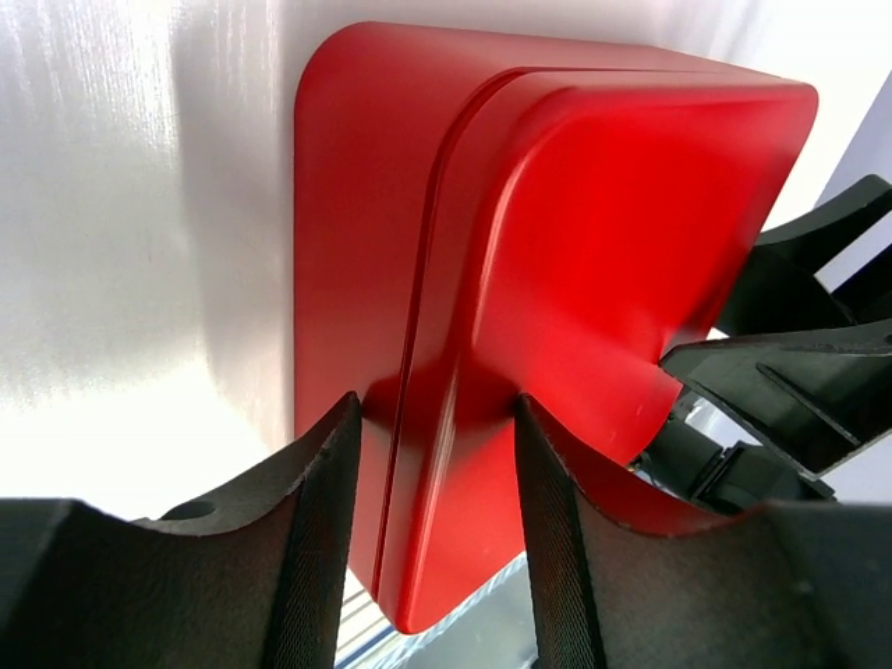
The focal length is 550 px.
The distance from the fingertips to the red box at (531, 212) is 66 millimeters.
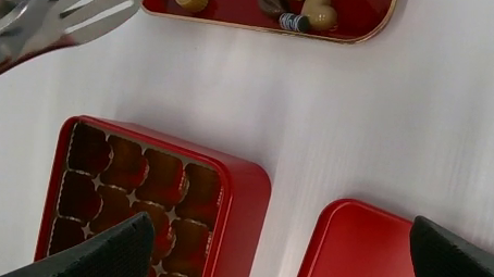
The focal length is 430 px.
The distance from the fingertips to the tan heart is 206 millimeters.
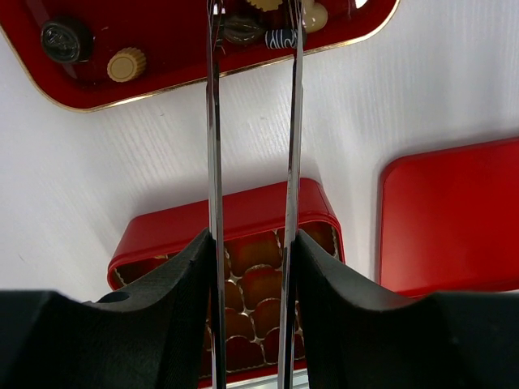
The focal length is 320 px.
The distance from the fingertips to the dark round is 168 millimeters.
